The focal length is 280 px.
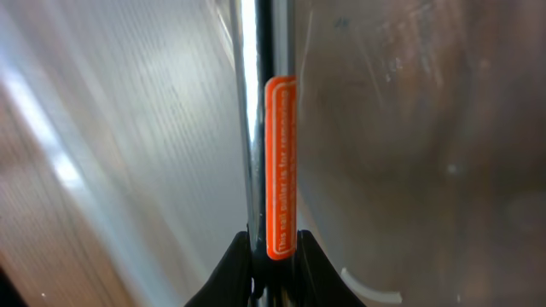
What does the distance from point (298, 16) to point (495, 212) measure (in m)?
0.141

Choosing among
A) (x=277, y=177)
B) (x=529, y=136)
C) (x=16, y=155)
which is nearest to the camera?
(x=277, y=177)

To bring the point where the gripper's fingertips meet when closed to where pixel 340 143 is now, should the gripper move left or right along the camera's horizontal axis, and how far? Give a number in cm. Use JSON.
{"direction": "right", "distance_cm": 3.8}

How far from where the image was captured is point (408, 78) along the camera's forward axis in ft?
0.429

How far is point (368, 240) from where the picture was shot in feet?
0.537

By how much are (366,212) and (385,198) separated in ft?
0.045

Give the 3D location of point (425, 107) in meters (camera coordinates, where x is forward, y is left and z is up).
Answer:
(0.133, -0.075, 0.022)

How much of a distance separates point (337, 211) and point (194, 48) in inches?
4.87

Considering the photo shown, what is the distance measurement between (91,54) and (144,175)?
0.083 metres

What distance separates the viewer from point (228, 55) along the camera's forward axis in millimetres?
148

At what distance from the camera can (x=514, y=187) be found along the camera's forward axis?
0.134 m

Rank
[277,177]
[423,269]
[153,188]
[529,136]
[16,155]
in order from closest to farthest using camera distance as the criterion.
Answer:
1. [277,177]
2. [529,136]
3. [423,269]
4. [153,188]
5. [16,155]

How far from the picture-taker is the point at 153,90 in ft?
0.546

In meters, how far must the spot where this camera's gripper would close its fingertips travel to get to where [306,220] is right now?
0.079

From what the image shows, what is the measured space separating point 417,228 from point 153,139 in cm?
16.7

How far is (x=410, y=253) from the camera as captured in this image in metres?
0.160

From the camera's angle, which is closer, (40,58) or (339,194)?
(339,194)

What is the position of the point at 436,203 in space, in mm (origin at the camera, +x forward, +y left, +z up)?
(146, -88, -27)

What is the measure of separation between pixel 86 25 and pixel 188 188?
116 millimetres

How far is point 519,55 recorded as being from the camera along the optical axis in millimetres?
117

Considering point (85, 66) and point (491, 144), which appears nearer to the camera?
point (491, 144)

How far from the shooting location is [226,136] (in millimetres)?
165

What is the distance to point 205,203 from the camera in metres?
0.185

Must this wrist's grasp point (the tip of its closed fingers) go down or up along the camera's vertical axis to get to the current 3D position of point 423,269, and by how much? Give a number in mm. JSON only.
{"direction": "down", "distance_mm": 34}

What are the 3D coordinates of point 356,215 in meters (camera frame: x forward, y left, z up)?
(0.160, -0.050, -0.037)

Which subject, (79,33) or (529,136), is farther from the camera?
(79,33)

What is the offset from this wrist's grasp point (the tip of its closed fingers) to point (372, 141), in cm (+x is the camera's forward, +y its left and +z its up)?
(5.0, -5.3, 4.1)
